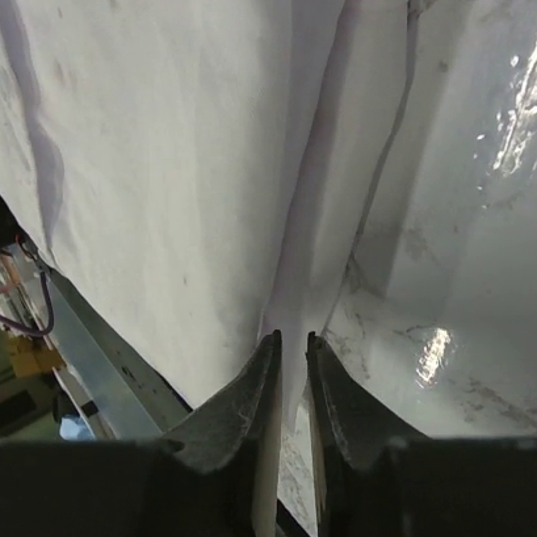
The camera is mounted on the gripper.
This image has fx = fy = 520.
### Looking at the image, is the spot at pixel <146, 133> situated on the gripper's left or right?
left

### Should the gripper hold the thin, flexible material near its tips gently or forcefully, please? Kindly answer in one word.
Gently.

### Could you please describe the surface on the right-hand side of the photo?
It is a shiny, white surface with greyish marble-like veining.

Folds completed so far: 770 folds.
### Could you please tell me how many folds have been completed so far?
So far, 770 folds have been completed.

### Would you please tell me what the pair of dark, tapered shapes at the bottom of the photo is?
They appear to be the two fingers of the gripper.

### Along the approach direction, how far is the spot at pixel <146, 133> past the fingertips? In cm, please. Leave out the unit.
3.5

